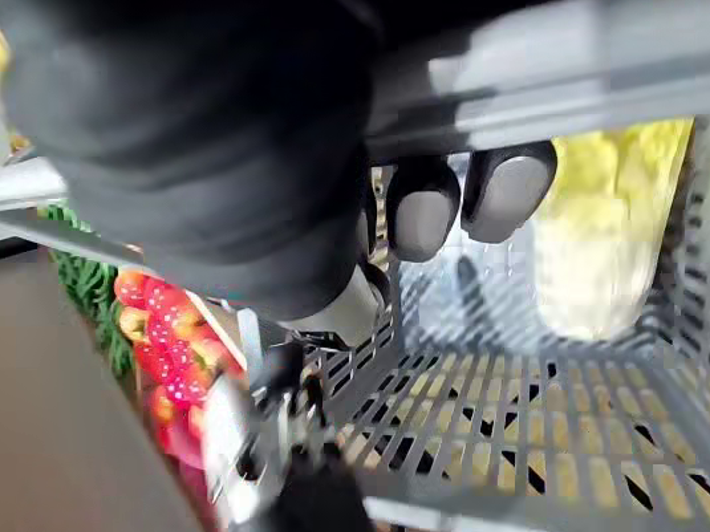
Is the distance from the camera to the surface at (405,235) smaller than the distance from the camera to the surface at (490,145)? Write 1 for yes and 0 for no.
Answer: 0
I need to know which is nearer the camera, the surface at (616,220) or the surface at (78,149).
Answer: The surface at (78,149)
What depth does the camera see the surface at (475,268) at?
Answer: 35.9 centimeters
